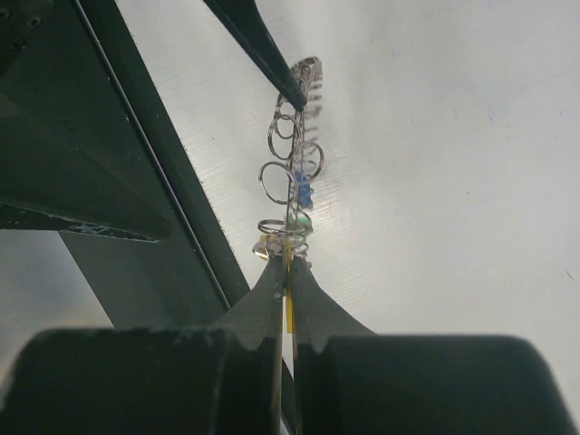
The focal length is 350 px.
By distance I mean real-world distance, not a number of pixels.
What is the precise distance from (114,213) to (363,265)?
0.31m

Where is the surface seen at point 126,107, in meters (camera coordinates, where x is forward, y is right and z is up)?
(0.347, -0.163, 0.114)

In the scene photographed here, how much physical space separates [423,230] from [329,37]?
21.9 centimetres

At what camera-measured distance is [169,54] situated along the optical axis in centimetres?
33.6

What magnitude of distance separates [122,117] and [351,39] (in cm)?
23.5

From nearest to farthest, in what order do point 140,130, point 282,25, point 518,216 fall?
point 282,25 → point 140,130 → point 518,216

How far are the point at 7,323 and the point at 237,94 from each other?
378 millimetres

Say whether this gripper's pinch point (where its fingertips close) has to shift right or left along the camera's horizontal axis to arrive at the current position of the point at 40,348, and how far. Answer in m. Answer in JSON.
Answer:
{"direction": "left", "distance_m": 0.022}

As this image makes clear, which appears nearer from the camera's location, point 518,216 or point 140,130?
point 140,130

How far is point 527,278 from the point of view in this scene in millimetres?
401

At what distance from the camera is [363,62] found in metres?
0.34

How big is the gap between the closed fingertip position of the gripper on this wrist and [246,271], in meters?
0.26

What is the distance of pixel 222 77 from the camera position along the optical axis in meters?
0.34

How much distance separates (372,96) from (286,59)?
90mm

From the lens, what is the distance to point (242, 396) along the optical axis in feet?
0.15

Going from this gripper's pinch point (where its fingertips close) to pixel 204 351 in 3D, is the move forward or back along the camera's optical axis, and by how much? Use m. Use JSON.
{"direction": "back", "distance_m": 0.117}

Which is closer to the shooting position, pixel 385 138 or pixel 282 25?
pixel 282 25

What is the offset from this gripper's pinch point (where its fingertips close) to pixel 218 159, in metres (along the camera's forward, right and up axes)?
(0.214, -0.073, 0.083)

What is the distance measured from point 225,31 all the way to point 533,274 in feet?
1.38

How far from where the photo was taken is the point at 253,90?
344 millimetres

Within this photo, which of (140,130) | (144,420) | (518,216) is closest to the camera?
(144,420)

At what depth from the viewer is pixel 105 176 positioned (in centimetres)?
13.4

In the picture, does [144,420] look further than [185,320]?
No

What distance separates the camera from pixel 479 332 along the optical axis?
0.42 metres

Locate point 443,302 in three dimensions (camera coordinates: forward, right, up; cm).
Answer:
(40.8, 17.7, -9.3)

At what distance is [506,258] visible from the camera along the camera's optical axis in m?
0.39

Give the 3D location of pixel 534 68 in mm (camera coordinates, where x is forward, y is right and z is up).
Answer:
(339, 236, 149)
